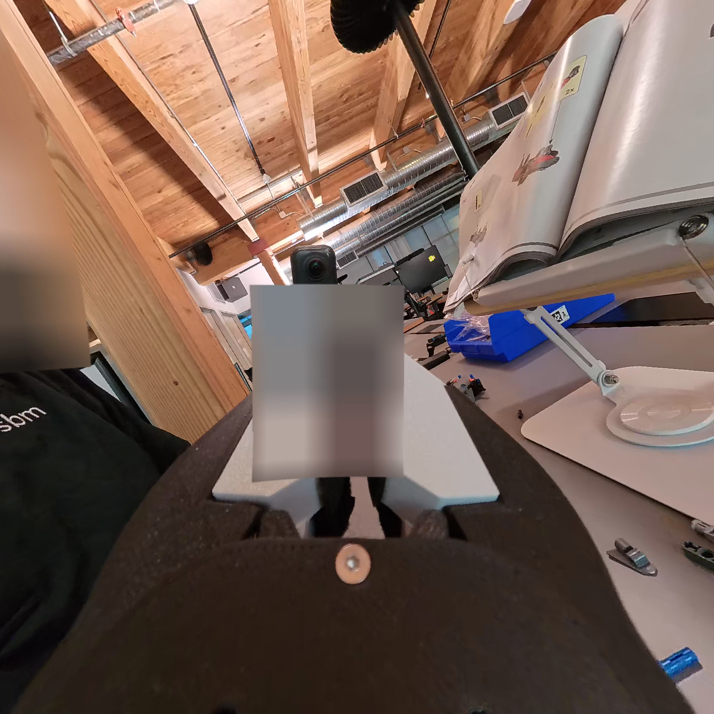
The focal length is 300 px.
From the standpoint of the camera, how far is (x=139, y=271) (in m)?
0.665

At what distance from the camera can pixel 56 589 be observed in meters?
0.196

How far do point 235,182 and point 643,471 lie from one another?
16.374ft

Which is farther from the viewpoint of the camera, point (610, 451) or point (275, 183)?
point (275, 183)

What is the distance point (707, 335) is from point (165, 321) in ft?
2.989

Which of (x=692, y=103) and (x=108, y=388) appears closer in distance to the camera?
(x=692, y=103)

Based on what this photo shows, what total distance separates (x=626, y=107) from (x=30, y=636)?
48.6cm

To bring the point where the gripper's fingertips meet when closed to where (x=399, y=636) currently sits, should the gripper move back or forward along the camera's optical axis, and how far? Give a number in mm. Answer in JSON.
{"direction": "back", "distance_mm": 111}

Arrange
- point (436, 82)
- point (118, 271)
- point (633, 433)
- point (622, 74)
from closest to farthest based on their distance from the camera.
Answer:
point (622, 74), point (633, 433), point (118, 271), point (436, 82)

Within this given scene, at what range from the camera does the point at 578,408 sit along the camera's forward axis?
0.350 m

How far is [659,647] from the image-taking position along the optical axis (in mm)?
151

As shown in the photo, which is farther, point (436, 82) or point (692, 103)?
point (436, 82)

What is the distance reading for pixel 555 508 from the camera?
2.44 inches

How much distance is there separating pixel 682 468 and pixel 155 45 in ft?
11.588

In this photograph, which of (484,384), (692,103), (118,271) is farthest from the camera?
(118,271)

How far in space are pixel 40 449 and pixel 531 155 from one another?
47.7cm

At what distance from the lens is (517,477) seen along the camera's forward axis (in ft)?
0.222

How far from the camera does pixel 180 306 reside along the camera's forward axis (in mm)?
727

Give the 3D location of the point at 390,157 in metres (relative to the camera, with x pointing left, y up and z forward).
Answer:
(-0.539, 3.194, 4.796)

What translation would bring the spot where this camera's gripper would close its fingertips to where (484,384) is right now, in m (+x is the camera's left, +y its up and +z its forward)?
(-0.236, -0.066, 0.403)

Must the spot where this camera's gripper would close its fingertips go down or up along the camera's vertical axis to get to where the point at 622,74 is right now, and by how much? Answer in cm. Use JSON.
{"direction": "up", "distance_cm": 18.2}

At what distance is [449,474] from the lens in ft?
0.223

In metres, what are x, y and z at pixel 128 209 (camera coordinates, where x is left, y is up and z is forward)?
(0.561, 0.364, 0.737)

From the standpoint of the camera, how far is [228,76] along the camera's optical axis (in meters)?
2.696

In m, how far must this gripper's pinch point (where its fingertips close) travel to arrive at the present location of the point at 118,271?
0.753

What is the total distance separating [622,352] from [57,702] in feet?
1.837

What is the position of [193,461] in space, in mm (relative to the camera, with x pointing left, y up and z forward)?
(39, -25, 71)
